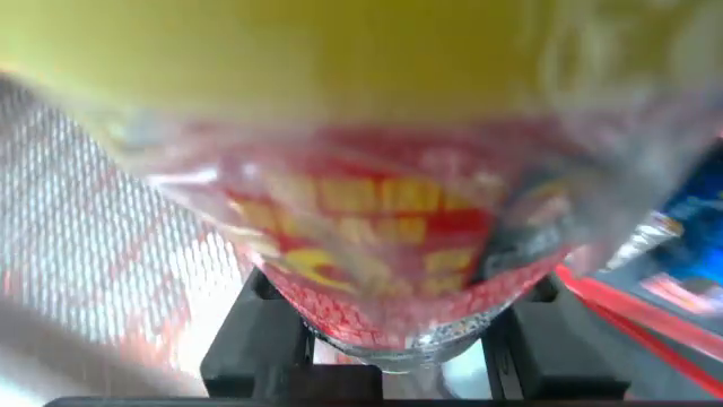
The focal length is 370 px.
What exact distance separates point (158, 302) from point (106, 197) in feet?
0.42

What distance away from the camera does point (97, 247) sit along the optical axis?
1.217ft

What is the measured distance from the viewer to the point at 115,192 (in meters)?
0.39

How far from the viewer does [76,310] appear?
34.9cm

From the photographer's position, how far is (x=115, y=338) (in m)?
0.34

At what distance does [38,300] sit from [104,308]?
6.2cm

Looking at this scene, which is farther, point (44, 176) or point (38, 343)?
point (44, 176)

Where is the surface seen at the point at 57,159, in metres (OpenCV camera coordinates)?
(-0.325, -0.048, 0.395)

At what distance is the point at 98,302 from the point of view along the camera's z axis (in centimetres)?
35.3

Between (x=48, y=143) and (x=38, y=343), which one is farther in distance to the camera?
(x=48, y=143)

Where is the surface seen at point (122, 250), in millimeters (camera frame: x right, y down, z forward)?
(-239, 45, 370)

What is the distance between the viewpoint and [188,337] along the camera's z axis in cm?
35.0

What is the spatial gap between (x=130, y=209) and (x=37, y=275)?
0.10 meters

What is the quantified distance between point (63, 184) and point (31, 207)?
0.04 meters

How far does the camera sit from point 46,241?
0.37 meters

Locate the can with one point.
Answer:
(384, 236)

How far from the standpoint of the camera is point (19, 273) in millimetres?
358
